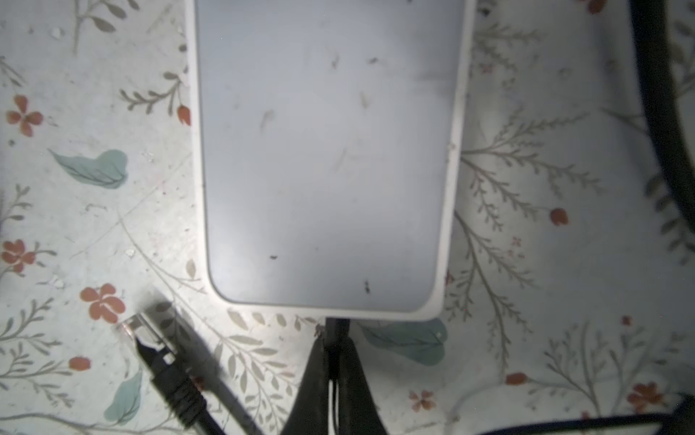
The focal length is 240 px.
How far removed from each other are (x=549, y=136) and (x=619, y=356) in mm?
85

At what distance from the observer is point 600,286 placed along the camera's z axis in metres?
0.09

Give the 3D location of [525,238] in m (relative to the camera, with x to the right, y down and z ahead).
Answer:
(0.069, 0.009, 0.088)

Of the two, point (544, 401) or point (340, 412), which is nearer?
point (340, 412)

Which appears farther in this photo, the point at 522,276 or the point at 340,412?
the point at 522,276

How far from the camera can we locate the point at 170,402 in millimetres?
87

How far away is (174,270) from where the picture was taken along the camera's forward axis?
9.3 centimetres

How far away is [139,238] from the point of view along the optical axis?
0.09 m

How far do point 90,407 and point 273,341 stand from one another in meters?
0.09

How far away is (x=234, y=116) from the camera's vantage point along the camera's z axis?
6.9 centimetres

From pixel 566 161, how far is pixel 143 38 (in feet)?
0.48

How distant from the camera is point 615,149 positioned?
0.269 ft

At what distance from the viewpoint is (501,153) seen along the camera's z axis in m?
0.08

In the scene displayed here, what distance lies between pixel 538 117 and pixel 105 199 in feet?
0.51

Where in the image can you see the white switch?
[323,158]

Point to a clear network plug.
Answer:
[145, 335]

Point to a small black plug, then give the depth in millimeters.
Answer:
(335, 327), 81 millimeters

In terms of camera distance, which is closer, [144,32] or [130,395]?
[144,32]

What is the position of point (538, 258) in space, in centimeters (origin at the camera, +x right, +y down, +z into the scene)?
(7.4, 1.6, 8.9)

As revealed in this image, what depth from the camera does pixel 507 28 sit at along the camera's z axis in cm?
7.7
